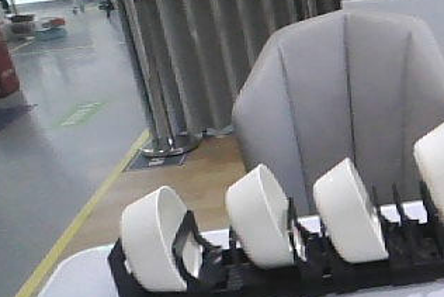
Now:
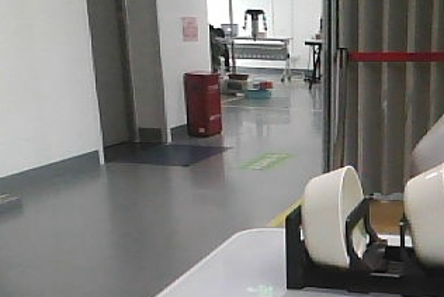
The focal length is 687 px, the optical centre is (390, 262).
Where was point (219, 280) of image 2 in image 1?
out of view
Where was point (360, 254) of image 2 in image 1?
[196, 272]
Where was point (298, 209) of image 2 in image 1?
[118, 244]
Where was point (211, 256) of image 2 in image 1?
out of view
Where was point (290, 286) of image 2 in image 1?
out of view
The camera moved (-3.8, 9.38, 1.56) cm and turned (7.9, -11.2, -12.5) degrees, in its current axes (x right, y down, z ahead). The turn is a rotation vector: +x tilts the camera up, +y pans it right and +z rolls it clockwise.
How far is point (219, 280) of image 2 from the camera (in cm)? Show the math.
Same point in image 1: out of view, so can't triangulate
Depth: about 76.2 cm
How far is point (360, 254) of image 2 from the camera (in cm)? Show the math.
Same point in image 1: (196, 272)
Lens distortion: small
Without the rotation = (196, 272) rotated by (-7.9, 11.2, 12.5) degrees = (326, 338)
Parallax in y = 338 - 254 = 84 px
Pixels from centre = 338 - 262 = 76 px
Depth = (focal length * move down - pixels from centre * move ahead) / parallax = (687 * 9.38 - 76 * 1.56) / 84 = (6444.06 - 118.56) / 84 = 6325.5 / 84 = 75.3 cm
